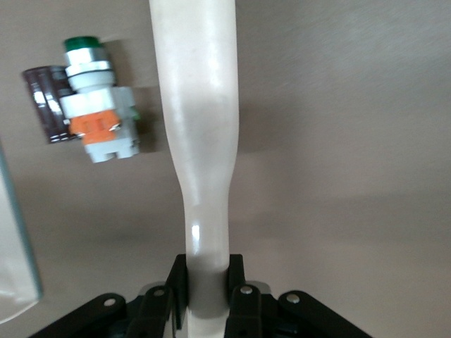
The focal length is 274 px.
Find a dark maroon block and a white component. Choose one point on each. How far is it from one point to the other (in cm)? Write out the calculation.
Dark maroon block: pixel (45, 104), depth ≈ 19.0 cm
White component: pixel (95, 112), depth ≈ 18.2 cm
Difference in the image plane ≈ 4.0 cm
Depth difference = 19.0 − 18.2 = 0.8 cm
Straight-line distance = √(difference in the image plane² + depth difference²) = √(4.0² + 0.8²) = 4.1 cm
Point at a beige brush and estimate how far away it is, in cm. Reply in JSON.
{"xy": [201, 105], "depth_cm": 12.9}
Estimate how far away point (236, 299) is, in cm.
11.0
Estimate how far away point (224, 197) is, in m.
0.143
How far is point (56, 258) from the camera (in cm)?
25.9
